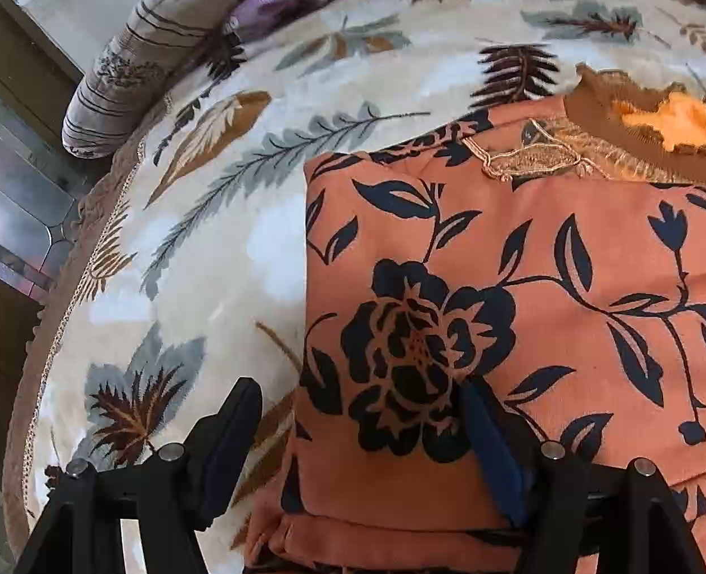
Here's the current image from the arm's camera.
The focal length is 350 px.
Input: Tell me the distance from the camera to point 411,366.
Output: That's 4.5 inches.
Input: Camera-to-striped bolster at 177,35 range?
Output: The striped bolster at 177,35 sits about 12.8 inches away.
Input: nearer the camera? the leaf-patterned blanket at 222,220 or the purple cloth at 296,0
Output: The leaf-patterned blanket is the nearer one.
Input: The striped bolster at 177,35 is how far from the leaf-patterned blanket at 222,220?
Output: They're about 13.0 inches apart.
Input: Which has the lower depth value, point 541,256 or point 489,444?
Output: It looks like point 489,444 is nearer.
